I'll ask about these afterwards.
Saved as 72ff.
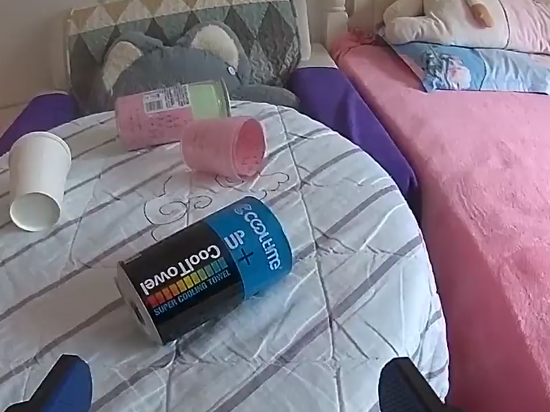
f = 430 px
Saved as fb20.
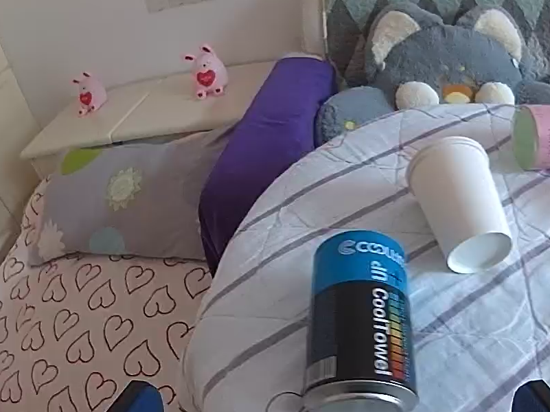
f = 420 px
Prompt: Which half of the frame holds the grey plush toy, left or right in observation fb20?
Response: right

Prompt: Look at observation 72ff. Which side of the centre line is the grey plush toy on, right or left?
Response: left

